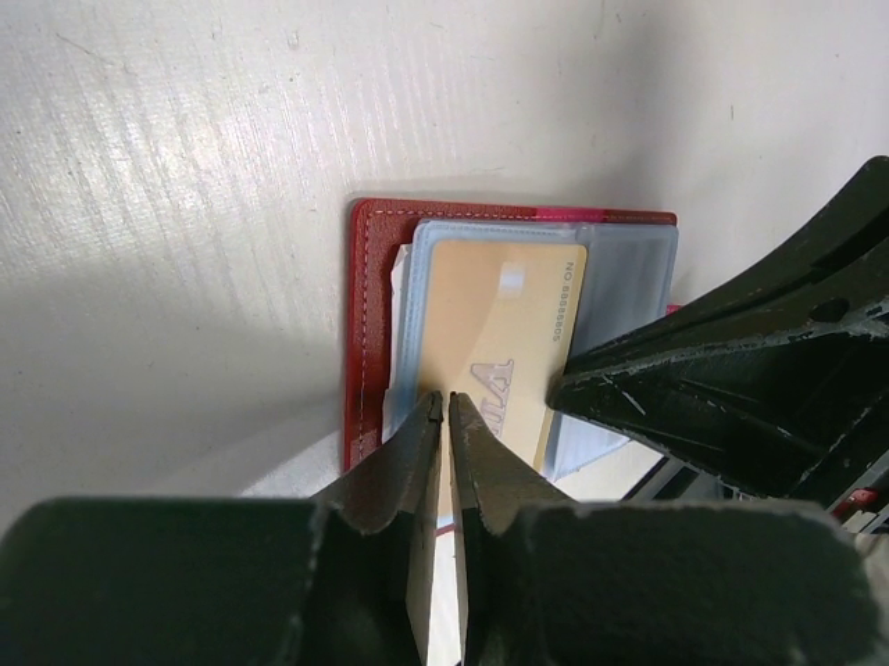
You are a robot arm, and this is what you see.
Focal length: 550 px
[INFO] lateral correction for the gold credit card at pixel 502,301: right
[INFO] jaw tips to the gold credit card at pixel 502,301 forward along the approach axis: 2.5 centimeters
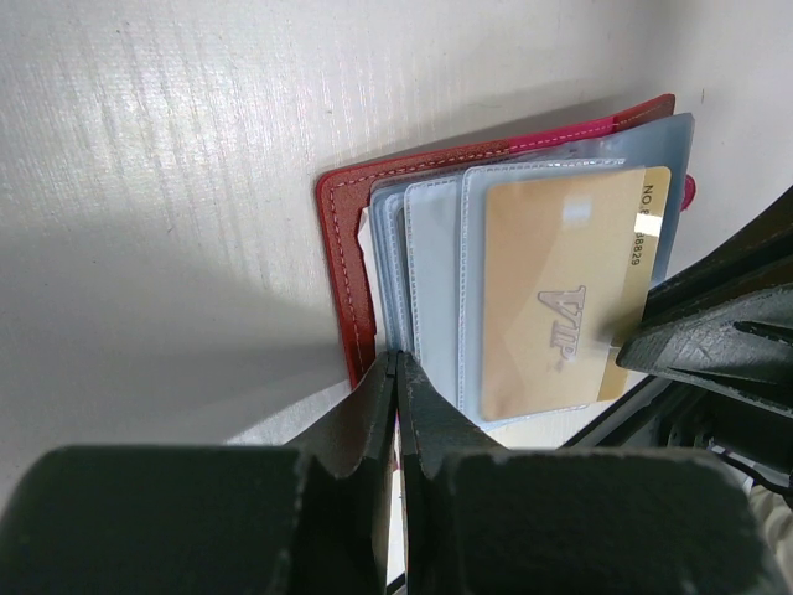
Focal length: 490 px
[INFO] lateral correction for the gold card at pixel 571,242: right
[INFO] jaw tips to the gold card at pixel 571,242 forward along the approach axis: 2.0 centimeters
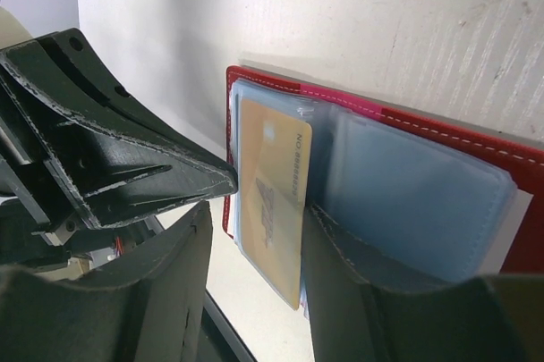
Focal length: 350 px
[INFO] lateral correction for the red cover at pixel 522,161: right
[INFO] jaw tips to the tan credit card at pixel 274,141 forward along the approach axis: 1.8 centimeters
